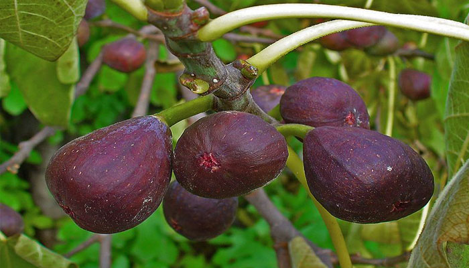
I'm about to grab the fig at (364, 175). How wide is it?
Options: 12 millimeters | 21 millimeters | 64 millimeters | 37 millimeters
37 millimeters
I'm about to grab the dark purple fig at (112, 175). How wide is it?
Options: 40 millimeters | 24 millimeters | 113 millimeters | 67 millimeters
40 millimeters
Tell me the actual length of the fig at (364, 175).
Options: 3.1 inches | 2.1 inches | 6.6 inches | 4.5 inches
2.1 inches
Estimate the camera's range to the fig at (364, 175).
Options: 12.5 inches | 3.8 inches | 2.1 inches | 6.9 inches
12.5 inches
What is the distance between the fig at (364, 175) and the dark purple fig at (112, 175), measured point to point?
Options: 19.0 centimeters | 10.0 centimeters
10.0 centimeters
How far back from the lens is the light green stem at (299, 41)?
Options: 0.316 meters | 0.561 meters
0.316 meters
